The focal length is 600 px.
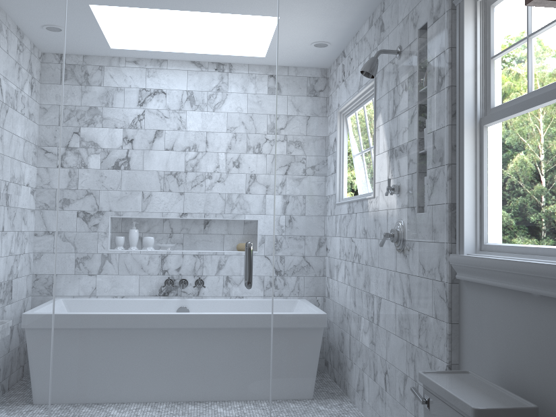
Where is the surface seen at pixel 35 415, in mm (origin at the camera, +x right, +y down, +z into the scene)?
(-1973, 1687, 4916)

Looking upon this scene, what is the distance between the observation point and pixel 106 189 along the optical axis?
6.53m

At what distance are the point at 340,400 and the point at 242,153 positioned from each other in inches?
116

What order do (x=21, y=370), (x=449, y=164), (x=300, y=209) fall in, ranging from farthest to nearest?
(x=300, y=209) > (x=21, y=370) > (x=449, y=164)

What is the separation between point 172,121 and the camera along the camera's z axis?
6.99 meters

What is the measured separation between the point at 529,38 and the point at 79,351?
4463 mm

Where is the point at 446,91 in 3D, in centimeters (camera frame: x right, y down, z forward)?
(70, -49, 248)

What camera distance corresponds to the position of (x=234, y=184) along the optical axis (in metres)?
6.77

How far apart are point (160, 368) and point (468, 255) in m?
3.61

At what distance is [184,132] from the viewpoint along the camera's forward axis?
22.8 ft

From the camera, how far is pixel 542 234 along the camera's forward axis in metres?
12.4

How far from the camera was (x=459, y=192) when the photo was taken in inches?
93.8

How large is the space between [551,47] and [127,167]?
1056 cm

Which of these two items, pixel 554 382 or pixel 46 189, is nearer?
pixel 554 382

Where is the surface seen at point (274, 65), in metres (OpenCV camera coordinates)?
(-0.04, -1.82, 7.57)

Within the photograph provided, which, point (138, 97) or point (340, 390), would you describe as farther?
point (138, 97)

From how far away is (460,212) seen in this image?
7.73ft

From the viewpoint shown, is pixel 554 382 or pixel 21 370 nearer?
pixel 554 382

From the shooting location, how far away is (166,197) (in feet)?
21.5

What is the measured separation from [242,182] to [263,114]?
0.97m

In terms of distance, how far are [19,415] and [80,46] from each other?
4.21m

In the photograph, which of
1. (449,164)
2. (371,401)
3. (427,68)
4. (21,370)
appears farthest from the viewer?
(427,68)

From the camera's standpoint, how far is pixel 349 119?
712 centimetres
